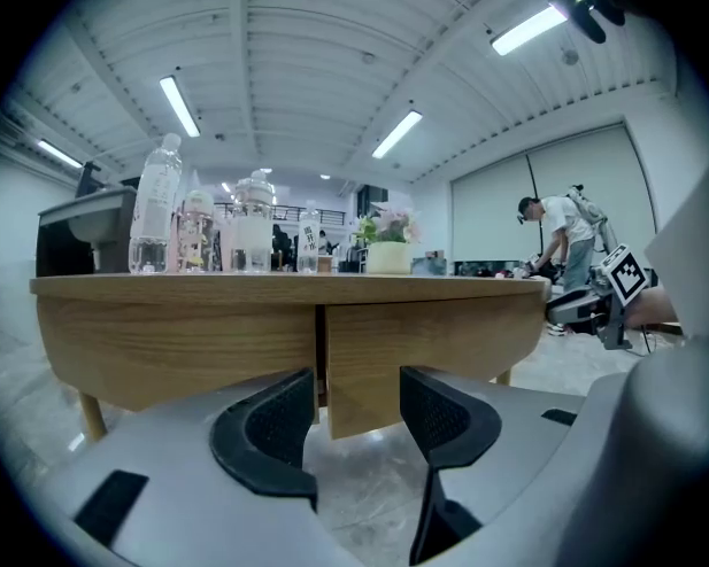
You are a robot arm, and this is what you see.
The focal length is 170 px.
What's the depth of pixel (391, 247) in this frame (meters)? Approximately 0.386 meters.
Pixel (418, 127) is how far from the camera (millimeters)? Approximately 2182 millimeters.
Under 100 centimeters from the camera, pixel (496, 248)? No.
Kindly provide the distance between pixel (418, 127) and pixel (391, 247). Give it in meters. Approximately 3.213 meters.
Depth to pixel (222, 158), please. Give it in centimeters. Approximately 254.3 centimeters.
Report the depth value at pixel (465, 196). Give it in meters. Approximately 2.974 meters.
